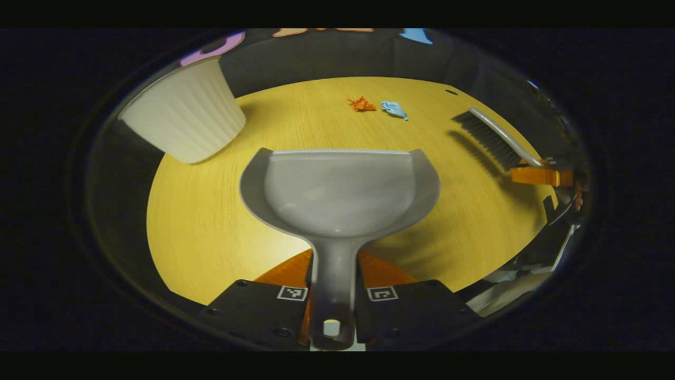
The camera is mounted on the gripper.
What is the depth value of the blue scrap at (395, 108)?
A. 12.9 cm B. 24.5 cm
B.
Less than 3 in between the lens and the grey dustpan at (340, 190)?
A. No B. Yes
A.
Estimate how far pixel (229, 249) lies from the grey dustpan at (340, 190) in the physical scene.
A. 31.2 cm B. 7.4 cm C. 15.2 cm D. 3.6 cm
C.
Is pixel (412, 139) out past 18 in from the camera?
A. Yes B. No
B.
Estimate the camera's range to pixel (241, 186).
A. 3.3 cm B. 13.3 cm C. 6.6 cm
B.
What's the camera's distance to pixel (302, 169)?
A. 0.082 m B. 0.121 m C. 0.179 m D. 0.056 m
C.
